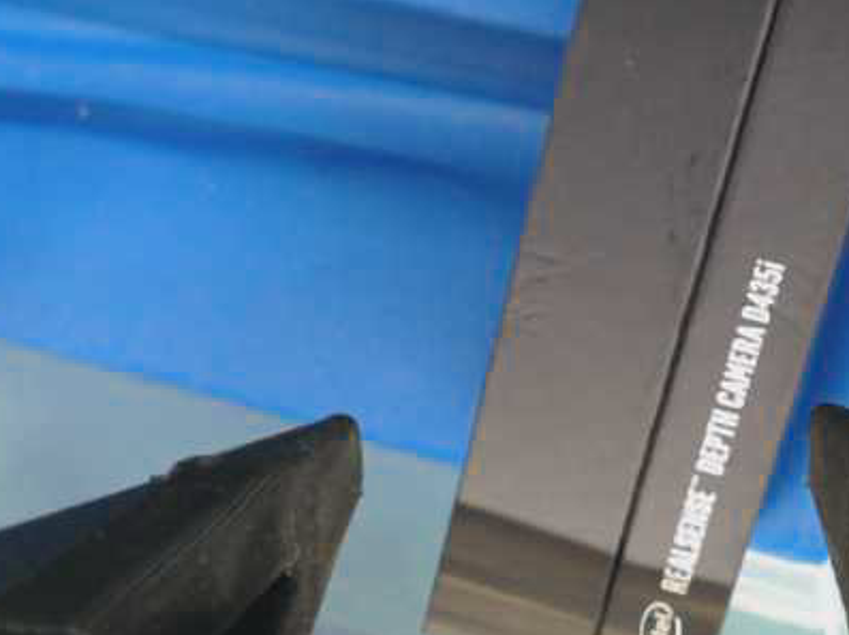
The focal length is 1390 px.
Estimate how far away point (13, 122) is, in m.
0.34
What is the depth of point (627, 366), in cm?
23.7
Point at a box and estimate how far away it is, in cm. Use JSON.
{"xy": [696, 264], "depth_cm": 23.2}
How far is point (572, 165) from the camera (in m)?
0.23
